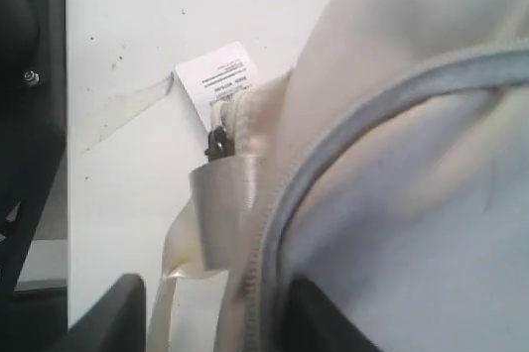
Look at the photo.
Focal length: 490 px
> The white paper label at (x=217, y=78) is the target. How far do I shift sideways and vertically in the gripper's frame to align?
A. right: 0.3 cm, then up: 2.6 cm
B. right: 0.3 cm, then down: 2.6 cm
A
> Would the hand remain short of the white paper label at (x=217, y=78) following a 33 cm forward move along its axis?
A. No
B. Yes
A
